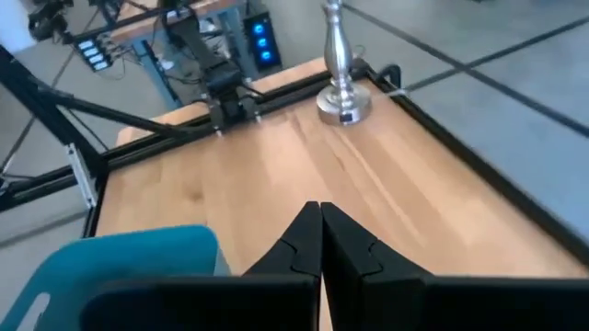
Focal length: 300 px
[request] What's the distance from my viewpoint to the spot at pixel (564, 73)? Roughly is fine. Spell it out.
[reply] one hundred ninety-one centimetres
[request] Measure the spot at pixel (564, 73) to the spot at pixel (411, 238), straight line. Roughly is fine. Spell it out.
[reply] two hundred twenty-five centimetres
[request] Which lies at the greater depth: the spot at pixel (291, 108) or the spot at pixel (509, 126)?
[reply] the spot at pixel (509, 126)
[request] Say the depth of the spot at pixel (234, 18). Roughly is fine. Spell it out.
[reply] two hundred fourteen centimetres
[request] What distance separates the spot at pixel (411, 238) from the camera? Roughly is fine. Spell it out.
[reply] forty-five centimetres
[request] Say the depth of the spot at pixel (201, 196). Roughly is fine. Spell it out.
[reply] sixty-two centimetres
